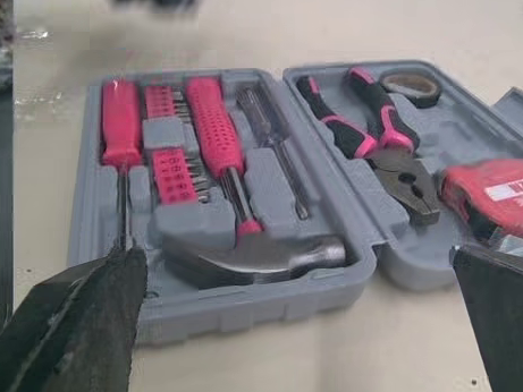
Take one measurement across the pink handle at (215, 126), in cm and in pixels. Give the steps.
Real size ≈ 2.1 cm
Endpoints: (197, 131), (232, 122)
Size in pixels = sqrt((232 - 197)^2 + (131 - 122)^2) = 36 px
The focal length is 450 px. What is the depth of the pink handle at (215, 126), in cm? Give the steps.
Depth = focal length * real size / size in pixels = 450 * 2.1 / 36 = 26.2 cm
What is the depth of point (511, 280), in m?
0.078
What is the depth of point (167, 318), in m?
0.154
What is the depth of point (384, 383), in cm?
15.8
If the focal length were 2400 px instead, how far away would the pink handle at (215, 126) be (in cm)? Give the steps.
Depth = focal length * real size / size in pixels = 2400 * 2.1 / 36 = 140.0 cm
